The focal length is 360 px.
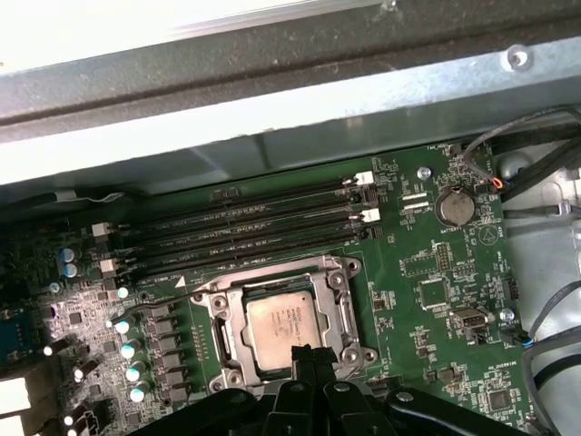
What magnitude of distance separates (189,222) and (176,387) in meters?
0.10

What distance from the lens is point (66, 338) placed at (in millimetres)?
213

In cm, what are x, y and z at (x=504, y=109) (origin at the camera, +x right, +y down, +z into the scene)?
(9.4, -5.0, 15.6)

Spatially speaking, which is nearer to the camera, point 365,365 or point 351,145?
point 351,145

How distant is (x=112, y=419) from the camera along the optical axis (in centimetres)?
21.5

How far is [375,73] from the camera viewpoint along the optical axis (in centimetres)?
6.4

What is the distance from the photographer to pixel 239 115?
64 mm

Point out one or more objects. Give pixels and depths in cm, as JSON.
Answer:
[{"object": "coin battery", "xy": [453, 206], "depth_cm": 21.1}, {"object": "cpu cover", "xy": [344, 304], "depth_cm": 20.9}, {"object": "case wall", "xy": [271, 100], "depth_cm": 6.4}]

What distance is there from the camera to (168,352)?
21.2 cm

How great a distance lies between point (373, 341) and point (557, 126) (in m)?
0.18

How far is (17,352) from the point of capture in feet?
0.68

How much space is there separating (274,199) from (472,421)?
14.8 centimetres

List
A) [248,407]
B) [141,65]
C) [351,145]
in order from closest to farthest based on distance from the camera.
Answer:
[141,65], [248,407], [351,145]

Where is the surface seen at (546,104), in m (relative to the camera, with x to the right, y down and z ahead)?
(0.117, -0.055, 0.163)

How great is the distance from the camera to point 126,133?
0.209 feet

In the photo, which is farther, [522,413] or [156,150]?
[522,413]

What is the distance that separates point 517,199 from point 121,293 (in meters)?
0.26

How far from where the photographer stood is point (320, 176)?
212 millimetres
